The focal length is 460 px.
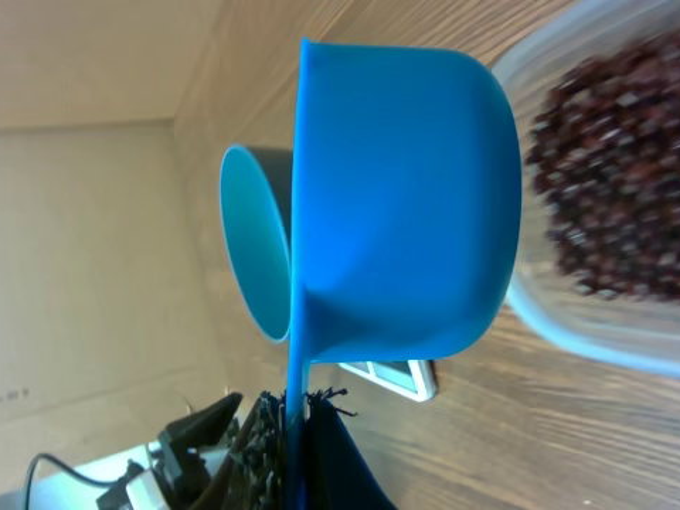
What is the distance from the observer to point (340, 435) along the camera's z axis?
7.3 cm

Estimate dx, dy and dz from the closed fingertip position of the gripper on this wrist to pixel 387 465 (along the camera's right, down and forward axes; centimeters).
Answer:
(5.5, 18.3, 38.3)

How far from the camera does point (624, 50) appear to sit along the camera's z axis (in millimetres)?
160

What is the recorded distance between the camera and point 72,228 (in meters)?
0.991

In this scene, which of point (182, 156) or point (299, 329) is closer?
point (299, 329)

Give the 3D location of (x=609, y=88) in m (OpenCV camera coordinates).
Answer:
(0.094, -0.058, 0.167)

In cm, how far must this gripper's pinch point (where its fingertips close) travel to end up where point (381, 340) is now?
2.3

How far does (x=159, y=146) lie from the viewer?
1.088 meters

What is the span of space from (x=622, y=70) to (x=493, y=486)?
29.1 cm

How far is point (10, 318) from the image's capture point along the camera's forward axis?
0.927 metres

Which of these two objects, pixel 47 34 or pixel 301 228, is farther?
pixel 47 34

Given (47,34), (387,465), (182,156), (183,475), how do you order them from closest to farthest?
(183,475), (387,465), (47,34), (182,156)

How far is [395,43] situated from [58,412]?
1047mm

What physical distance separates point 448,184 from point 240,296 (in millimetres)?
808

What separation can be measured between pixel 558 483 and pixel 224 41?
648mm

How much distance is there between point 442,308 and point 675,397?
187 mm

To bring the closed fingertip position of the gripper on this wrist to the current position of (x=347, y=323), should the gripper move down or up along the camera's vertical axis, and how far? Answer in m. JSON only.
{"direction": "up", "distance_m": 0.021}

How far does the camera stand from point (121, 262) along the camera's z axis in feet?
3.426

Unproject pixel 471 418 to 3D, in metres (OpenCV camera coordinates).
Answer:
(0.096, 0.120, 0.345)

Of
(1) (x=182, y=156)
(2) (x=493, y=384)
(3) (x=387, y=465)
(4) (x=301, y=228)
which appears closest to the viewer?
(4) (x=301, y=228)

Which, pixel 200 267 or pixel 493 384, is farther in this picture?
pixel 200 267

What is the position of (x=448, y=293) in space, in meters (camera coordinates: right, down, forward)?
(0.021, 0.008, 0.092)

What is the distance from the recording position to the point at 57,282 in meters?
0.974

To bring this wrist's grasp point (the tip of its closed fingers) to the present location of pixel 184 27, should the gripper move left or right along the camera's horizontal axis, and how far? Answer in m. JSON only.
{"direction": "left", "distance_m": 0.230}

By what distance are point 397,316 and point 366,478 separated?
36mm

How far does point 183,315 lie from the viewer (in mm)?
1114

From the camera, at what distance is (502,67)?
0.809ft
